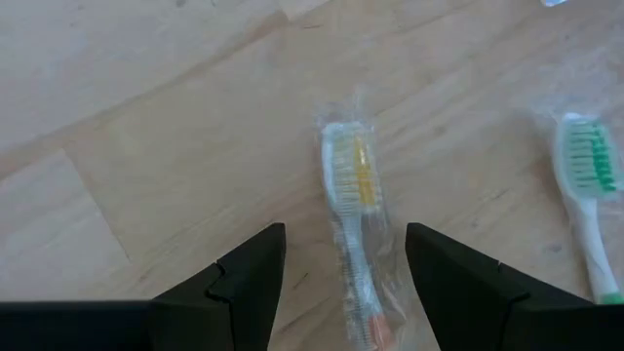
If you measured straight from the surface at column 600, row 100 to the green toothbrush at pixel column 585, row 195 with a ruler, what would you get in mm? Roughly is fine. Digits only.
39
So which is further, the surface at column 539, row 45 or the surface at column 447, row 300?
surface at column 539, row 45
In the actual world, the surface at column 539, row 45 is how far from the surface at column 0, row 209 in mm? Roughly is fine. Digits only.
207
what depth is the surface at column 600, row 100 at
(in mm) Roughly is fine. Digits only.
122
